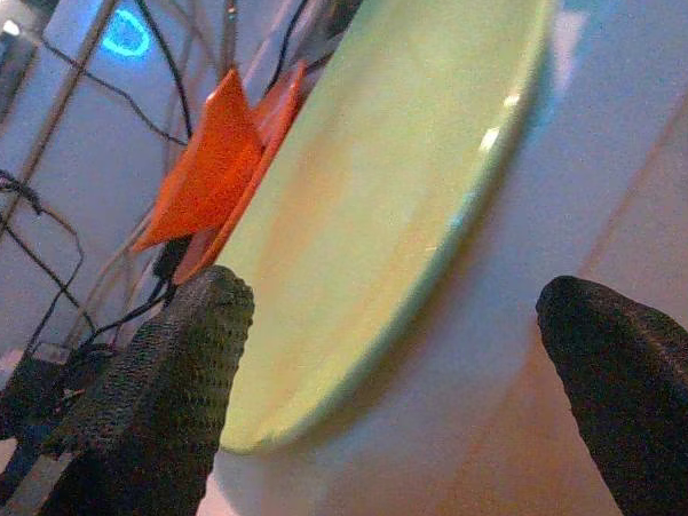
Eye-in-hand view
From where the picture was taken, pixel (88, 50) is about 20.2 in away.
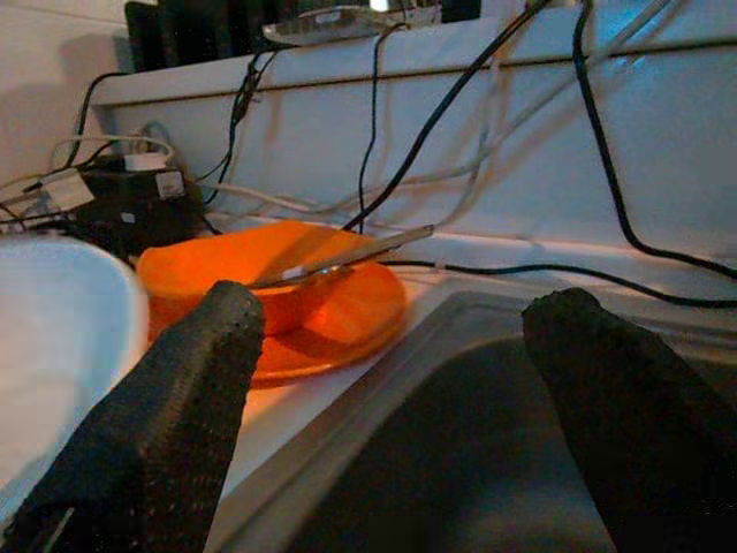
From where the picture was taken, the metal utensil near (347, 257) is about 12.7 in away.
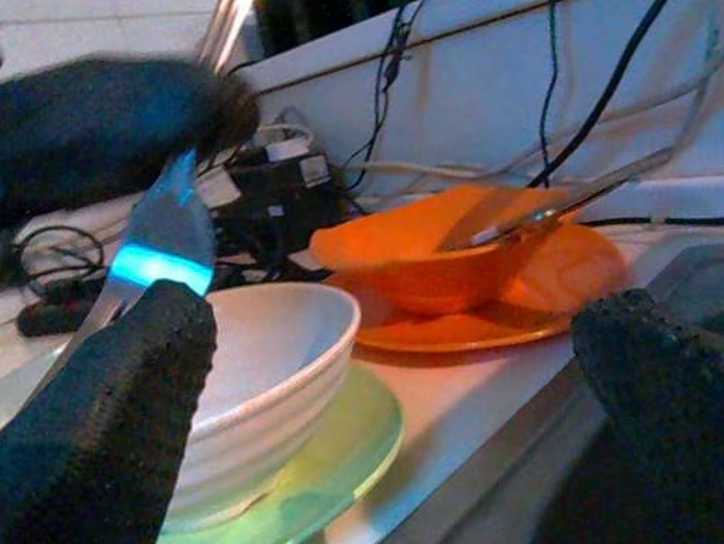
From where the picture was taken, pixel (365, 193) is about 27.7 in away.
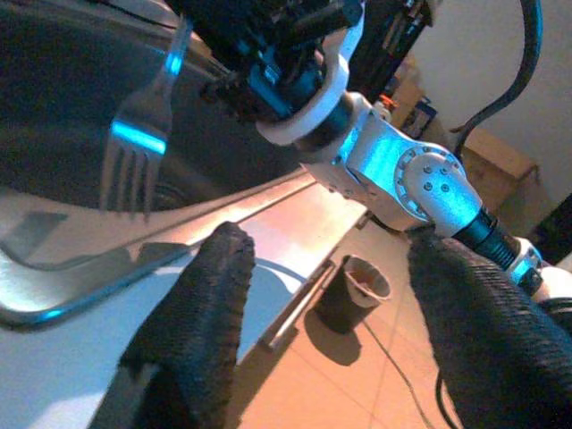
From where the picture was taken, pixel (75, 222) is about 8.0 in away.
